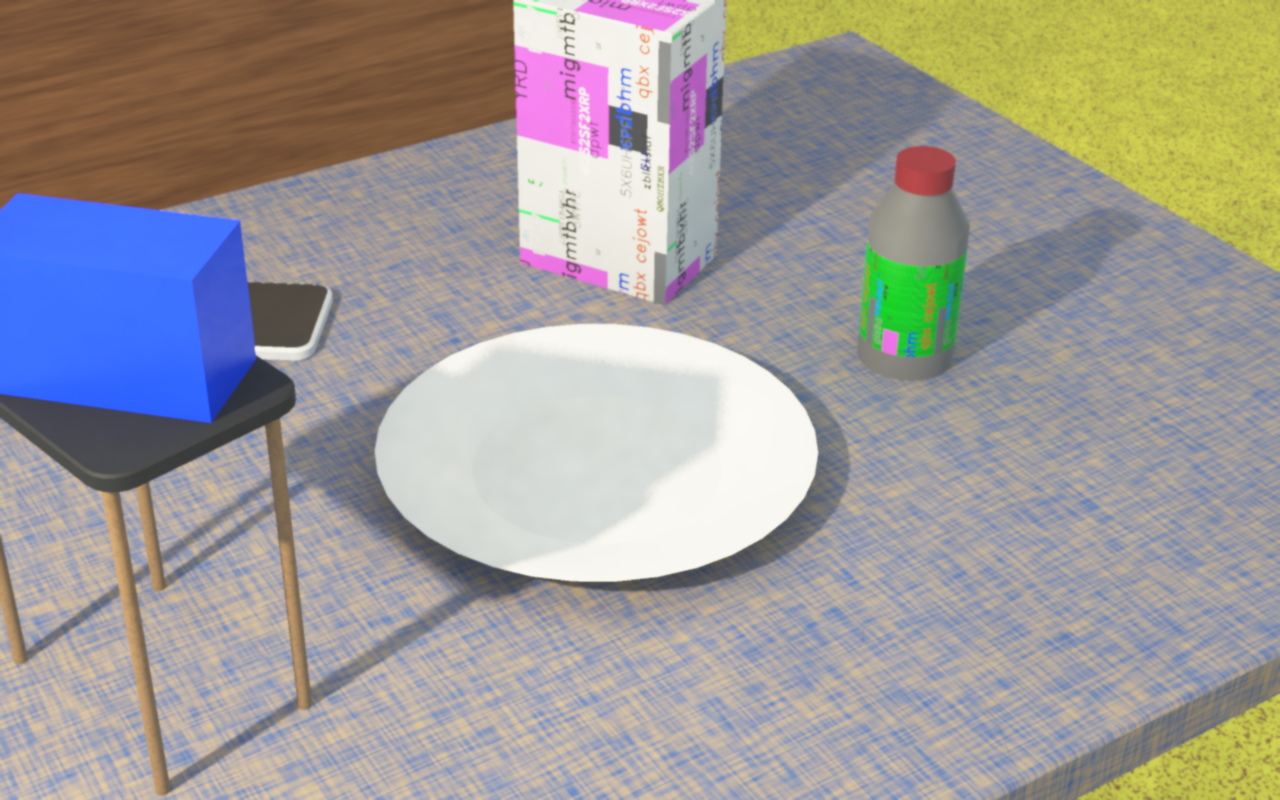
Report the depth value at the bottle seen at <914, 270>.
38.9 in
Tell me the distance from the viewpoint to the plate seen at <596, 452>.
37.9 in
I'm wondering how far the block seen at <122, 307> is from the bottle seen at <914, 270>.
17.7 in
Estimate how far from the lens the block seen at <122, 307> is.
26.8 in
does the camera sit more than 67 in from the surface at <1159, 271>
no
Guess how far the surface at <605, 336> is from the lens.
40.4 in
